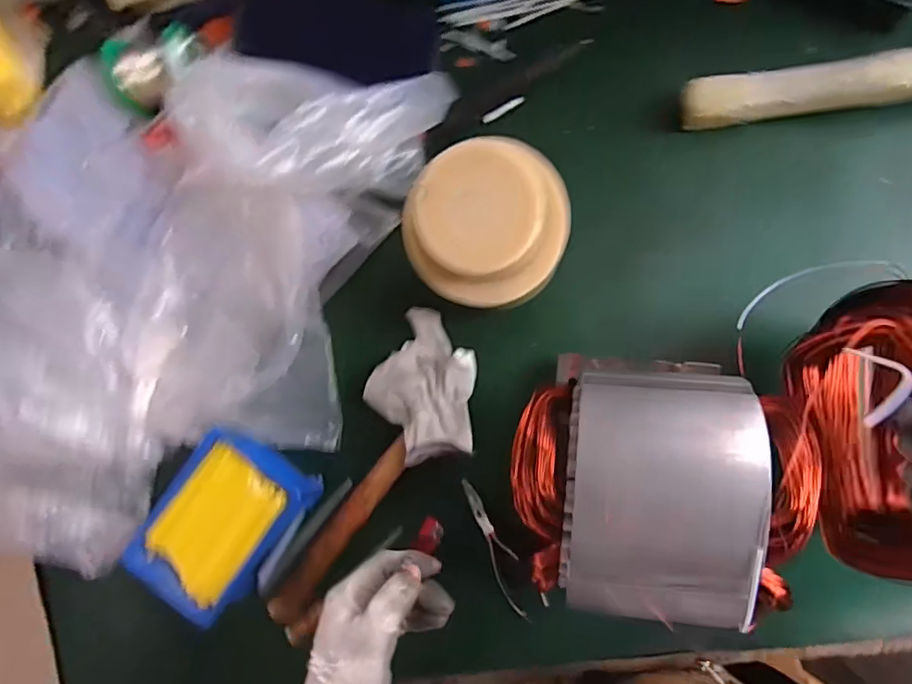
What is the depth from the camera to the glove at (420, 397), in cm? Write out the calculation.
Opposite edges: (420, 308), (420, 465)
Actual size across the line of sight ≈ 13.4 cm
Size in pixels = 465 - 308 = 157 px
Focal length ≈ 540 px
Distance = focal length * actual size / size in pixels = 540 * 13.4 / 157 = 46.1 cm
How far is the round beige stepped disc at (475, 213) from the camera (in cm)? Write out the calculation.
Opposite edges: (485, 136), (485, 309)
Actual size across the line of sight ≈ 11.9 cm
Size in pixels = 309 - 136 = 173 px
Distance = focal length * actual size / size in pixels = 540 * 11.9 / 173 = 37.1 cm
